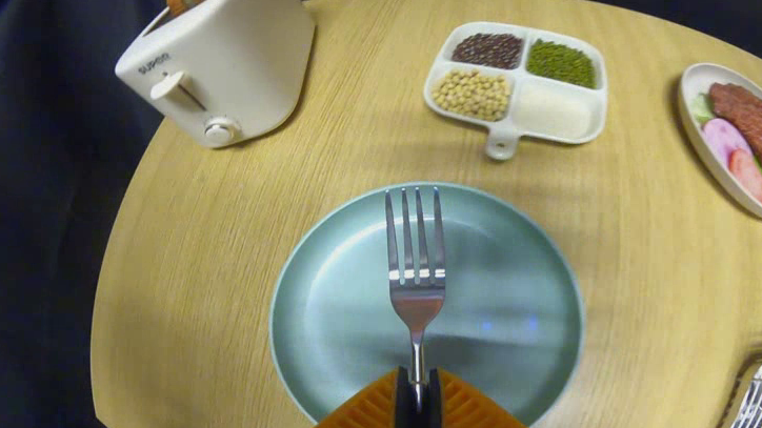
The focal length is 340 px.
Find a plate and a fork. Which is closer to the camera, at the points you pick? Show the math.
Plate: pixel (507, 327), depth ≈ 22.2 cm
Fork: pixel (427, 298), depth ≈ 15.6 cm
Compare the depths: 15.6 < 22.2
Closer: fork
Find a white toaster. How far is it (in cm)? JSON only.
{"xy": [213, 61], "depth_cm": 20.0}
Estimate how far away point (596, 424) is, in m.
0.192
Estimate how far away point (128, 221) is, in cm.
32.4
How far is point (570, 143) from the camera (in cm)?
27.1
